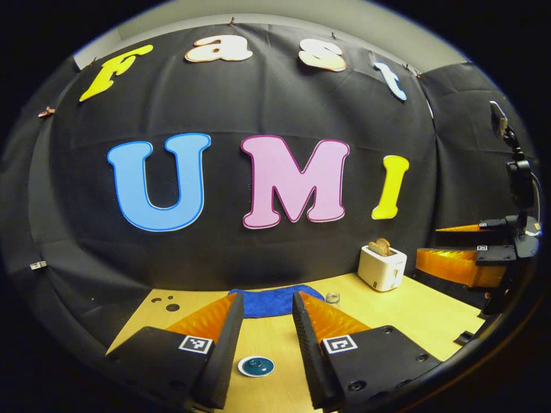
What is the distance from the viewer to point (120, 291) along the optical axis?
50.0 cm

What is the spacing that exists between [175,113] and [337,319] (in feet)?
2.02

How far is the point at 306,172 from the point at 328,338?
0.53 m

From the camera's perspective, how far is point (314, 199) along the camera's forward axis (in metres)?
0.59

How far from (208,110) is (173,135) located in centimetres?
12.8

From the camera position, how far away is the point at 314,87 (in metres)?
0.51

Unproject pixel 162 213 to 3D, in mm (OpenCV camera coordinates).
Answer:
(-324, 22, 466)

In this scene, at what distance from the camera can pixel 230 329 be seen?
8.1cm

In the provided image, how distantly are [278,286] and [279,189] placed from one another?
0.45 metres

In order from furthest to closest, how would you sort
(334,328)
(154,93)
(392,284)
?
1. (392,284)
2. (154,93)
3. (334,328)

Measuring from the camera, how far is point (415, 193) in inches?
27.02

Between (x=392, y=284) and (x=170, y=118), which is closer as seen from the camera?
(x=170, y=118)

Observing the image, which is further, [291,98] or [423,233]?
[423,233]

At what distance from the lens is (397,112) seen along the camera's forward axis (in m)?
0.59

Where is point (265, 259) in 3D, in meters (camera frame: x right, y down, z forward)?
(-0.034, 0.206, 0.615)

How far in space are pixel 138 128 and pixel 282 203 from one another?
53.2cm

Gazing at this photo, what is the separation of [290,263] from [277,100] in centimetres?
63.3

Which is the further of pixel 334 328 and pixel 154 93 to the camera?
pixel 154 93

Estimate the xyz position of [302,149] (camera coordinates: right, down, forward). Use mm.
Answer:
(84, -196, 541)

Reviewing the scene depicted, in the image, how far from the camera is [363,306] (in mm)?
513

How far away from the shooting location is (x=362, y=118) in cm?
56.3

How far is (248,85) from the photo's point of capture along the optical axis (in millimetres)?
461

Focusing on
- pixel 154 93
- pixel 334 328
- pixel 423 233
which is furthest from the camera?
pixel 423 233
